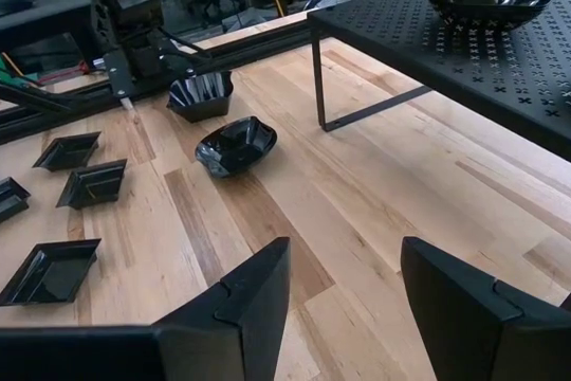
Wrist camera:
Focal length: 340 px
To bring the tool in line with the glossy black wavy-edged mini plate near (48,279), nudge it left.
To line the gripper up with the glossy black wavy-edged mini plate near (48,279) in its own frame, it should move 25 cm to the left and 12 cm down.
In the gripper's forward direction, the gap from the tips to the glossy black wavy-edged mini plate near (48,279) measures 15 cm.
